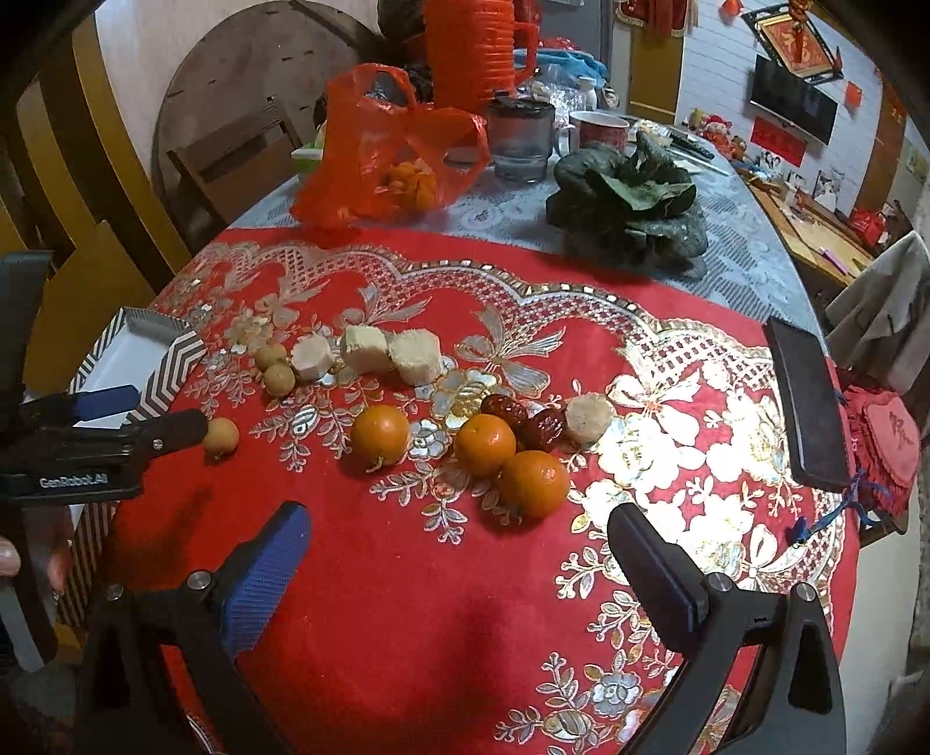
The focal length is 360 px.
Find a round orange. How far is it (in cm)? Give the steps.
Pixel: (486, 441)
Edges: (462, 467), (505, 422)
Apparent size = √((505 − 462)² + (467 − 422)²) = 62 px
True size ≈ 3.2 cm
Distance = focal length × true size ÷ apparent size = 360 × 3.2 ÷ 62 = 18.6 cm
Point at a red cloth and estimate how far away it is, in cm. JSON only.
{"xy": [421, 628], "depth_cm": 15.3}
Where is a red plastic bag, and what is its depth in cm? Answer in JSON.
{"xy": [382, 145], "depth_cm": 24.8}
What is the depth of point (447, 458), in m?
0.202
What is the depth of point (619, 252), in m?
0.288
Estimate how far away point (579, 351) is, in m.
0.235
